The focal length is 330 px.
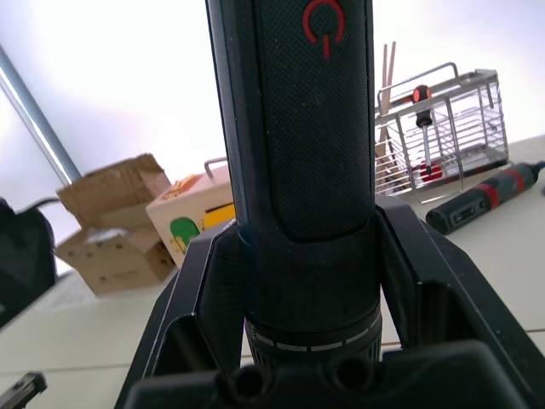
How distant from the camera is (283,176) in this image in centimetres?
7.2

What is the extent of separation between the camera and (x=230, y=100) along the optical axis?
0.07 meters

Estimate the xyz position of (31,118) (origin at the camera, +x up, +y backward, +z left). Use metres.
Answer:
(0.255, -0.999, 0.742)

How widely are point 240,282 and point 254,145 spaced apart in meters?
0.04

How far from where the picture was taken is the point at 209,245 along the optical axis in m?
0.08

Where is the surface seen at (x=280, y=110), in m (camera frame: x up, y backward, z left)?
(0.019, -0.067, -0.001)

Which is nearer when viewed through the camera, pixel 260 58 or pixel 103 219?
pixel 260 58

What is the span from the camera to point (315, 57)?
0.213ft

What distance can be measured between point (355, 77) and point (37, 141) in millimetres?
1228

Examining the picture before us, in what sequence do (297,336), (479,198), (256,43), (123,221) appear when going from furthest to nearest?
(123,221)
(479,198)
(297,336)
(256,43)

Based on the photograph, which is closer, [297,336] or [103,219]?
[297,336]

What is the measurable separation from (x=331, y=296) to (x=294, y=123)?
4.3 cm

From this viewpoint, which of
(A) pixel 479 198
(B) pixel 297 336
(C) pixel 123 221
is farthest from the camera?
(C) pixel 123 221

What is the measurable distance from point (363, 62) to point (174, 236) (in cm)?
50.4

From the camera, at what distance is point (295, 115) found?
0.07 metres

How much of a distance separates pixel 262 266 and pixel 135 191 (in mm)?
624

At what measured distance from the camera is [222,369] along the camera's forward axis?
6.6cm

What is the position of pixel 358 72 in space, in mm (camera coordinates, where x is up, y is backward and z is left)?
(27, -68, -17)

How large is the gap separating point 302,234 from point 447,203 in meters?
0.40

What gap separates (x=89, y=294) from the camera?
54.1 cm

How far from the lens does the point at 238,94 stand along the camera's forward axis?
68 millimetres

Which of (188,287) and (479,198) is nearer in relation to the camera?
(188,287)

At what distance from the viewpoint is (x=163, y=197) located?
1.718ft
